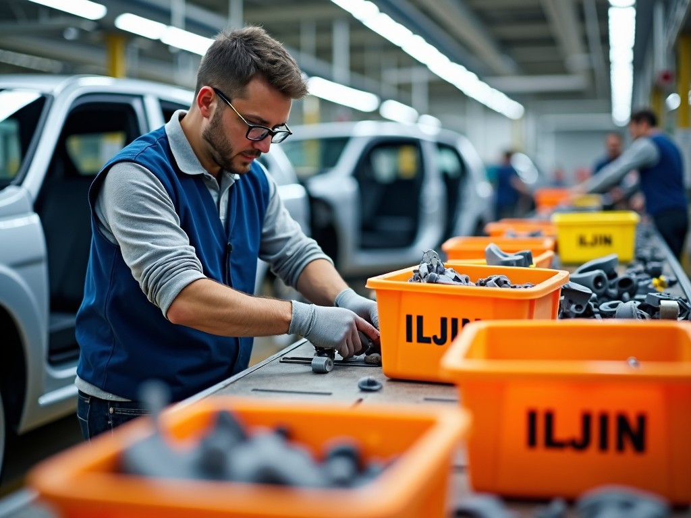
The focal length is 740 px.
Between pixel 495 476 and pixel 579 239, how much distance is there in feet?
8.30

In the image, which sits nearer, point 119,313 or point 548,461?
point 548,461

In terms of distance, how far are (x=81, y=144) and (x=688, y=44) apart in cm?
644

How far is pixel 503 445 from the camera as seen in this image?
1.06 m

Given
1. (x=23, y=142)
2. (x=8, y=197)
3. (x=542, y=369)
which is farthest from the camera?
(x=23, y=142)

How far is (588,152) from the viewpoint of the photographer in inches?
1325

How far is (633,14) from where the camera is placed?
9.10m

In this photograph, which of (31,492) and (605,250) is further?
(605,250)

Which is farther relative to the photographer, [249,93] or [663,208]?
[663,208]

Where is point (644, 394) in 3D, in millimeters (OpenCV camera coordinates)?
(411, 186, 1017)

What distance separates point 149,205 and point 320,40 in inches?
608

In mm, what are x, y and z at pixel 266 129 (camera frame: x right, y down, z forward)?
(-210, -345, 1973)

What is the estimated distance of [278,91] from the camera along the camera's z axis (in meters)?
1.95

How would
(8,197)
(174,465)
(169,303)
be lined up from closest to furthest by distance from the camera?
(174,465)
(169,303)
(8,197)

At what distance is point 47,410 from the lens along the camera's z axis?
294cm

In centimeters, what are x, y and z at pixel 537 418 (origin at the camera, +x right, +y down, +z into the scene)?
(27, 22, 104)

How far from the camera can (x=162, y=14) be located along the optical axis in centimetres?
623

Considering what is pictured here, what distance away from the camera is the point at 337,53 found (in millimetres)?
10797

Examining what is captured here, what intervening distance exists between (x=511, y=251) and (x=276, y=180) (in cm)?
213

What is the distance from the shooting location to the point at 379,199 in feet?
27.5

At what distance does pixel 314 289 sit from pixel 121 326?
62cm

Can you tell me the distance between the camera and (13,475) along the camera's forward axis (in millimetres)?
3062

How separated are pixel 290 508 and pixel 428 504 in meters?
0.20
